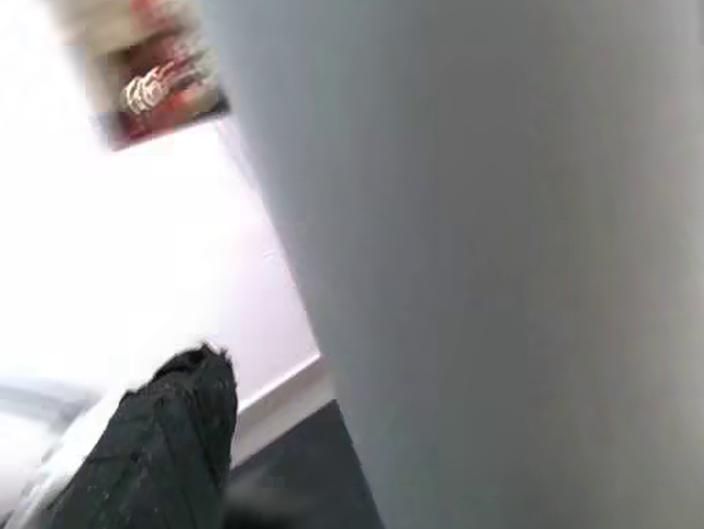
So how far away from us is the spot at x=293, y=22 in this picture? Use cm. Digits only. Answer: 3.8
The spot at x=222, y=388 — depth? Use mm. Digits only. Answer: 94
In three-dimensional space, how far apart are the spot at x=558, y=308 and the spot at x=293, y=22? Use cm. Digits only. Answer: 2.9
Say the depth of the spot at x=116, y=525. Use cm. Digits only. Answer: 6.0
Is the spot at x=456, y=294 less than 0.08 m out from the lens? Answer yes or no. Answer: Yes.
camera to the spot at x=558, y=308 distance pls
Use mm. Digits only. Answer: 44
